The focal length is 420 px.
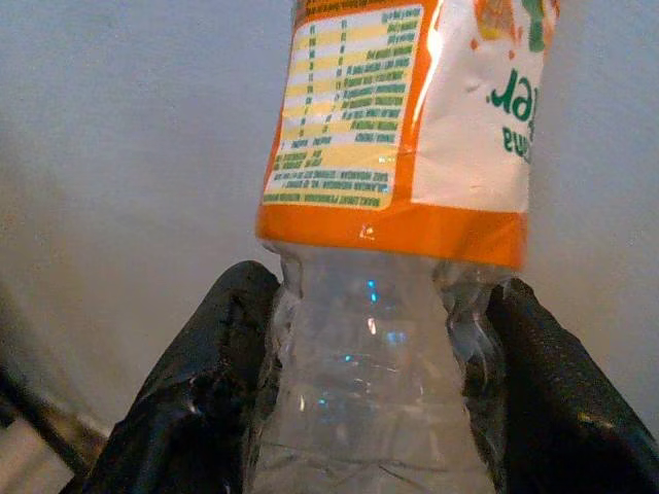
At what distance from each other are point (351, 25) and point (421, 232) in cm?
3.8

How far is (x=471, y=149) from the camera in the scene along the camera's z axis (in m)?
0.068

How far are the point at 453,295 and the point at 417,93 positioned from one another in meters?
0.034

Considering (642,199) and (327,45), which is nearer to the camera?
(327,45)

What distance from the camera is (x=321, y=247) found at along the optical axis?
2.71 inches

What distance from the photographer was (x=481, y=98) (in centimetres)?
6.9

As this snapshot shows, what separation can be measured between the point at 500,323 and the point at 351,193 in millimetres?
38

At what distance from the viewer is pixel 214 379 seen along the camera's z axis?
0.203ft

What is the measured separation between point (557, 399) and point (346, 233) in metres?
0.041

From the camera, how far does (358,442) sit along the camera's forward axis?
2.82 inches

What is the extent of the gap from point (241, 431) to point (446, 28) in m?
0.073

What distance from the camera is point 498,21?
0.069 metres

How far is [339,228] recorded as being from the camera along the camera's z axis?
0.215 feet

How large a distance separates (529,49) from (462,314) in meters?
0.048

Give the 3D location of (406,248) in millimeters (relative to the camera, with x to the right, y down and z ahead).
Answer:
(12, 1, 64)

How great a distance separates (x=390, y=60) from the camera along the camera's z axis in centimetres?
6.9

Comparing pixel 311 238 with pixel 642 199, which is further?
pixel 642 199

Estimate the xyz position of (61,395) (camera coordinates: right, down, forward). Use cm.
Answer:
(-52.5, 30.0, 81.2)

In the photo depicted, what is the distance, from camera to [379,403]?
0.071 m

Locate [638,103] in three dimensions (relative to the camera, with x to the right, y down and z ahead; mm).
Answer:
(100, -45, 134)
